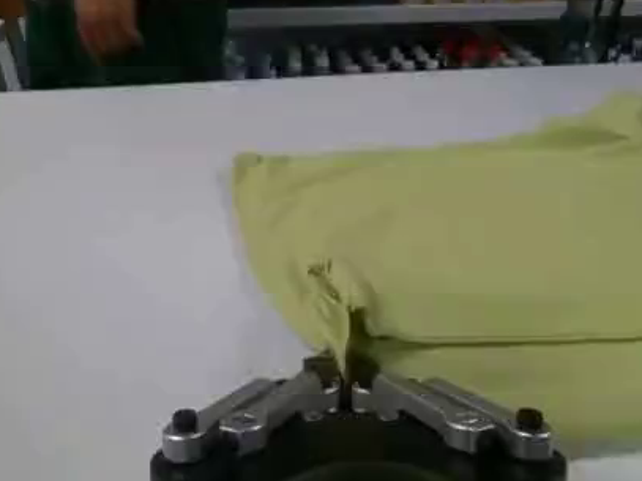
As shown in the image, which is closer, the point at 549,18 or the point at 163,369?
the point at 163,369

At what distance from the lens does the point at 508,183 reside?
0.38 meters

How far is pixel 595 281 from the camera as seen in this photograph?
0.944 ft

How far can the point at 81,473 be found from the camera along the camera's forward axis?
0.642 ft

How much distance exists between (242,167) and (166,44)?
0.54 meters

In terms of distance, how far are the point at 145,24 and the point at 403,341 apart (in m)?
0.74

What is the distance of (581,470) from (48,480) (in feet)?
0.67

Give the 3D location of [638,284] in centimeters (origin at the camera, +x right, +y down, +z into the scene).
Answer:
(17.2, 2.4, 28.6)

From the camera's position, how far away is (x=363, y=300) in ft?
0.88

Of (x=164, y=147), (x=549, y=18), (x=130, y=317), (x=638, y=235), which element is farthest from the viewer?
(x=549, y=18)

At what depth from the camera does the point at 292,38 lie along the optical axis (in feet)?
4.70

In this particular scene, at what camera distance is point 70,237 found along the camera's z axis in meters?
0.33

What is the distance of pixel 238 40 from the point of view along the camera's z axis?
1.44m

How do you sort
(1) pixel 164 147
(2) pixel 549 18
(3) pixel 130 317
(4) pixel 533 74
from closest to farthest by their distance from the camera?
(3) pixel 130 317 < (1) pixel 164 147 < (4) pixel 533 74 < (2) pixel 549 18

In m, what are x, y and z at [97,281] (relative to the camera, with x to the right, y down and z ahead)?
(-0.126, 0.023, 0.290)

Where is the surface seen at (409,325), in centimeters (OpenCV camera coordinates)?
(4.3, 4.2, 25.9)

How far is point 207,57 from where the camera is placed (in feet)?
2.87

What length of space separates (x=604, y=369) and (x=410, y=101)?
0.35 meters

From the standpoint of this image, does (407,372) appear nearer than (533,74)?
Yes

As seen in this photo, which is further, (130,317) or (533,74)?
(533,74)

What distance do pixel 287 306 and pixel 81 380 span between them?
0.339ft

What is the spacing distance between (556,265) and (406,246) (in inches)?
3.35

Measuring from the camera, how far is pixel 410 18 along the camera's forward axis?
1.26m
